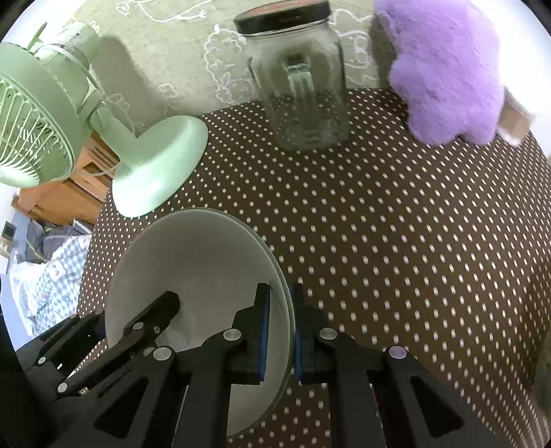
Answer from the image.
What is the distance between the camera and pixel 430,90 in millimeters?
134
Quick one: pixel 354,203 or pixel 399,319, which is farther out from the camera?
pixel 354,203
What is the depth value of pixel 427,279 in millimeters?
135
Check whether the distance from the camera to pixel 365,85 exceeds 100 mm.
Yep.
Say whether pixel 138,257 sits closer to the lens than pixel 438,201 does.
Yep.
